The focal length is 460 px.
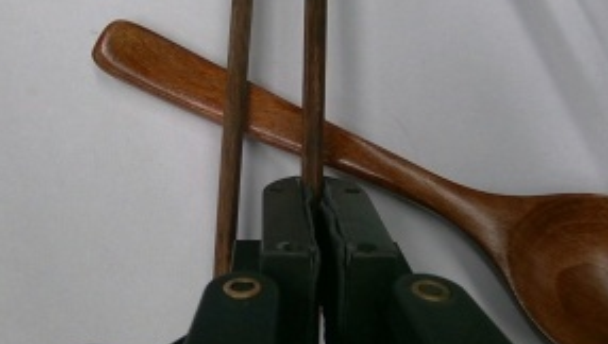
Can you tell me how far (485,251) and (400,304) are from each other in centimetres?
5.5

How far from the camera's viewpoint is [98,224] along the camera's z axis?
0.119 meters

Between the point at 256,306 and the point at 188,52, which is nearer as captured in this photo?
the point at 256,306

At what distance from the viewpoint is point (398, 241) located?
12.2 cm

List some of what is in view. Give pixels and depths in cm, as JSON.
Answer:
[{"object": "brown wooden spoon", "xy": [424, 183], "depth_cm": 11.3}]

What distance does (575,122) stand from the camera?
0.129 m

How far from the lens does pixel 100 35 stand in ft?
0.398

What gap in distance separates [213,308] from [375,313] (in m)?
0.027

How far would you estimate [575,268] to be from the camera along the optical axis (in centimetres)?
10.9

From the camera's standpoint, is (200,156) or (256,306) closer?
(256,306)

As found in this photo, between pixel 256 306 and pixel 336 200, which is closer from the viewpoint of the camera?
pixel 256 306

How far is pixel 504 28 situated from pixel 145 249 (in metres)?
0.115

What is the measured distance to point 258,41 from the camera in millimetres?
130

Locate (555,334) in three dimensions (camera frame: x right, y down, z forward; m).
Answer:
(0.057, 0.037, 0.109)

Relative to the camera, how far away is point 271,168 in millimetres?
117

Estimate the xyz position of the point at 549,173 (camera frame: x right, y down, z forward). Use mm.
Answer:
(63, 0, 126)

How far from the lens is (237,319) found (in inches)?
2.40
